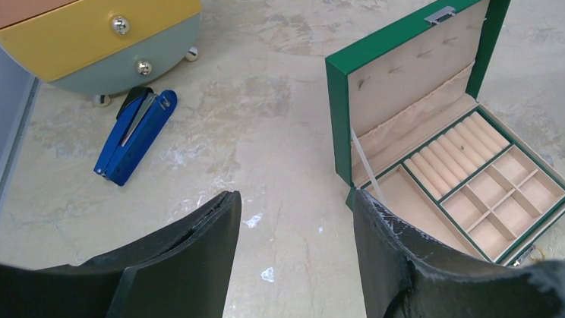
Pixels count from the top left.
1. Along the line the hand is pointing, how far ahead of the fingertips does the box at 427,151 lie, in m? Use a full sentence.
The approach-axis offset between the TCP and the box at 427,151 is 0.193 m.
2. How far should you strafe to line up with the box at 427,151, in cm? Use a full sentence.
Measured left/right from the fingertips, the box at 427,151 sits 15.6 cm to the right.
